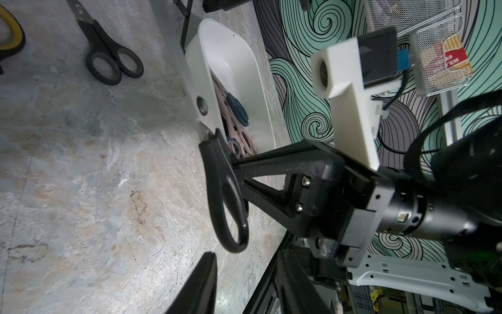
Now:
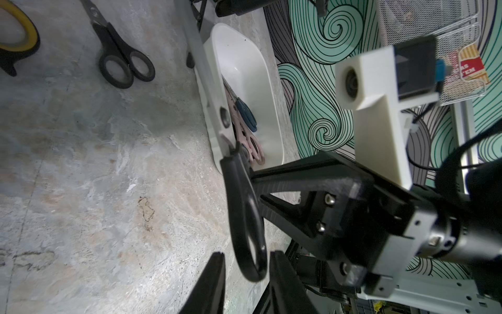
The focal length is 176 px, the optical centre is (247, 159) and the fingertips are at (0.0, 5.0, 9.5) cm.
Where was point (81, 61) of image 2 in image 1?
[68, 58]
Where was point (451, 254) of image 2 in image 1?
[420, 230]
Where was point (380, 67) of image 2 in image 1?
[346, 57]
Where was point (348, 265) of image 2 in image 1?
[321, 240]
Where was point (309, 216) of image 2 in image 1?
[291, 199]
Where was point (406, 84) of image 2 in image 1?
[371, 72]
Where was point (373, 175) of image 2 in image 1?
[344, 158]
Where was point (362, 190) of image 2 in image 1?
[333, 171]
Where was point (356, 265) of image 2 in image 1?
[328, 239]
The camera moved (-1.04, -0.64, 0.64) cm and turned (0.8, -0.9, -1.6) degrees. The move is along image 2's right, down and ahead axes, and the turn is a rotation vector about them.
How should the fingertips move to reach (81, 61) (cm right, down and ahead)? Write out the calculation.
Same point in image 1: (68, 58)
Lens distortion: small
With the camera's turn undone = (68, 58) rotated by (-0.8, 0.9, 1.6) degrees = (78, 58)
Disparity in x = 78 - 81 = -3 px, too small to triangulate
Depth by eye: about 18.3 cm
Right of the camera: about -17.2 cm
Down from the camera: about -9.7 cm
Offset = (right, down, depth) - fingertips = (-17.2, -9.7, 18.3) - (0.0, 5.0, 9.5) = (-17.2, -14.7, 8.8) cm
Would the fingertips close on that exact spot? no
